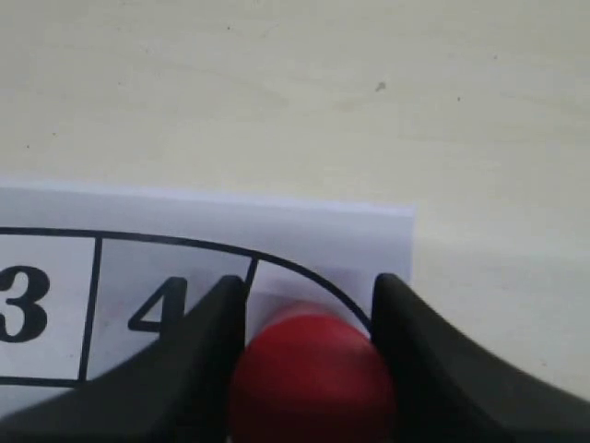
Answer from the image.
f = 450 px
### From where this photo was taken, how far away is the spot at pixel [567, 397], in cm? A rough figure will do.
6 centimeters

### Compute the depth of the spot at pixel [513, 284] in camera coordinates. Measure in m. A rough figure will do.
0.14 meters

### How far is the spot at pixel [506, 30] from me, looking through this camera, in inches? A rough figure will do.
6 inches

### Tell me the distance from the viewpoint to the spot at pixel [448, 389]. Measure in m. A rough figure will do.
0.07 meters

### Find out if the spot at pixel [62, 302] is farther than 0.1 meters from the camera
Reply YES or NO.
YES

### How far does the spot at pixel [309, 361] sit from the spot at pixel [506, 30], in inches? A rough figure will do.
5 inches

